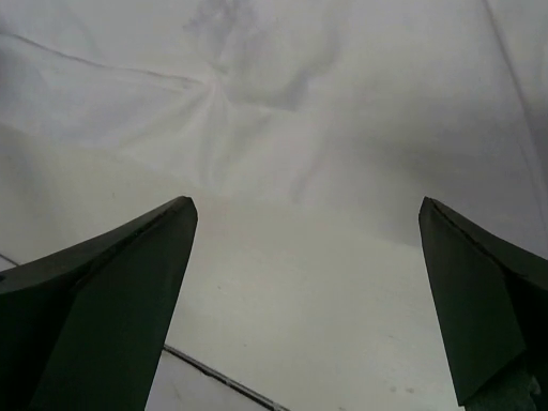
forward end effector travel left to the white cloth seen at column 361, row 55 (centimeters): 11.2
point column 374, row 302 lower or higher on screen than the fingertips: lower
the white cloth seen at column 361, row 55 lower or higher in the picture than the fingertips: higher
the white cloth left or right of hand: right
